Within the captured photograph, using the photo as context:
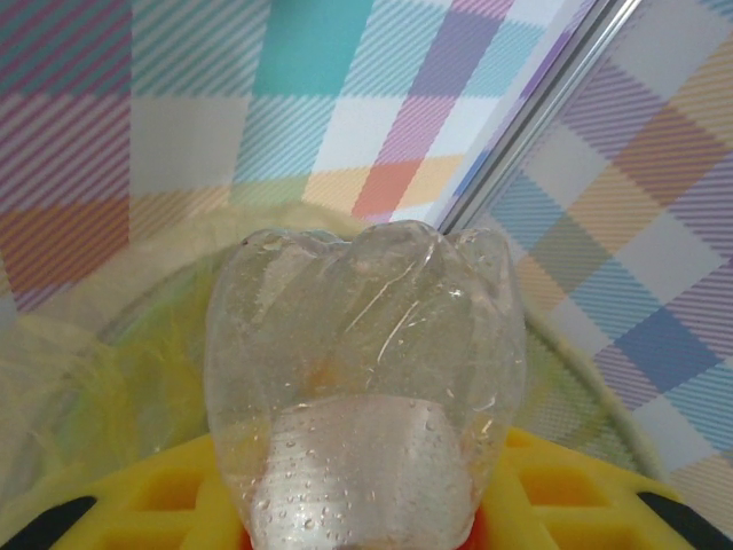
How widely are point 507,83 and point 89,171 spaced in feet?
1.523

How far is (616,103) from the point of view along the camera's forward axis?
55.4 cm

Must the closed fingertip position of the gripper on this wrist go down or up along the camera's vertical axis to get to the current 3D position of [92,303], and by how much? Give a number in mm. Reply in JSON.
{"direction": "up", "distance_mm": 26}

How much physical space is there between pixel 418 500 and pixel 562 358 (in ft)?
0.716

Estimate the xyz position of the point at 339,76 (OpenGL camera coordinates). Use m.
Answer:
(-0.017, 0.170, -0.379)

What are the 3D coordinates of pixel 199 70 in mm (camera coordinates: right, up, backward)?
(-109, 140, -304)

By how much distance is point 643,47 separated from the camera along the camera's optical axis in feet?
1.705

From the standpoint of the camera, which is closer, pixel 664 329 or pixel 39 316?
pixel 39 316

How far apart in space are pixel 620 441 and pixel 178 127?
0.343 metres

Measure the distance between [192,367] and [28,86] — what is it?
7.40 inches

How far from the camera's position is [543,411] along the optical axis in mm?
255

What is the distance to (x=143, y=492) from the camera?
0.209ft

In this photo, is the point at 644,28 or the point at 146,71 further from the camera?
the point at 644,28

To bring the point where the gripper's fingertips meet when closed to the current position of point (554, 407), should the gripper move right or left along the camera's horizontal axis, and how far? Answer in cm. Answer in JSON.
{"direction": "right", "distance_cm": 10.8}

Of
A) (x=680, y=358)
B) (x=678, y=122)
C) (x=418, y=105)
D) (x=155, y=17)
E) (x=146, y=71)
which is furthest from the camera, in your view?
(x=680, y=358)

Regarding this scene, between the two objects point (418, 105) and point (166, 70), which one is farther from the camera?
point (418, 105)

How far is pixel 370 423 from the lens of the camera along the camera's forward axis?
0.060m

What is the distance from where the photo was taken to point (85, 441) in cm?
13.8

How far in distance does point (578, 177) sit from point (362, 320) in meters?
0.633

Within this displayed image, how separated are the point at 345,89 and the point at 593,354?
1.705 feet

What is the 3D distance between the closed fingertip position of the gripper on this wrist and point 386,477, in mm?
39

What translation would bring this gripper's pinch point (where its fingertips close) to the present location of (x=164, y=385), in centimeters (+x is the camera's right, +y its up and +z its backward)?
(-9.0, -1.5, -11.1)

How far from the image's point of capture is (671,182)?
53.1cm

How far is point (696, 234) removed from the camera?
1.723 ft

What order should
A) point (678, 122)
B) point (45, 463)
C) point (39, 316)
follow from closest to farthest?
1. point (45, 463)
2. point (39, 316)
3. point (678, 122)

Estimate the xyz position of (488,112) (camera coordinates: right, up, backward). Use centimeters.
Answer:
(16.3, 20.8, -57.0)

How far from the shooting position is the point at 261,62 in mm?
326
